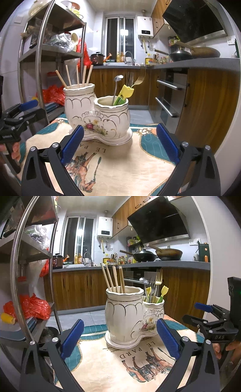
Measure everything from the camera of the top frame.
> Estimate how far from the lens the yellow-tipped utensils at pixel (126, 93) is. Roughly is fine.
19 cm
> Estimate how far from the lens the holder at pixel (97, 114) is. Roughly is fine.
20 cm
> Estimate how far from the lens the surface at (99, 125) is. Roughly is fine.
20 cm
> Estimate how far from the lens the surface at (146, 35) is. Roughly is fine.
160 cm
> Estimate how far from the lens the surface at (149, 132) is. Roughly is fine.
28 cm
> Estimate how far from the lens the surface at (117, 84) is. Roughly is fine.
159 cm
